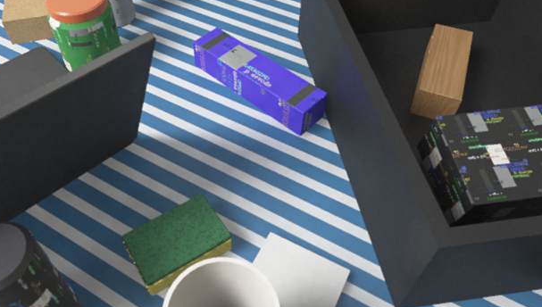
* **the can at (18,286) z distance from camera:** 29.2 cm
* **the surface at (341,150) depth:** 52.3 cm
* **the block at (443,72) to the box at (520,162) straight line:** 15.4 cm
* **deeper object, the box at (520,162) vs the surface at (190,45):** the surface at (190,45)
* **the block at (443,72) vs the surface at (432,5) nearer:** the block at (443,72)
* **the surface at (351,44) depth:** 46.6 cm
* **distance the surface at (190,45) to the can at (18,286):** 42.7 cm
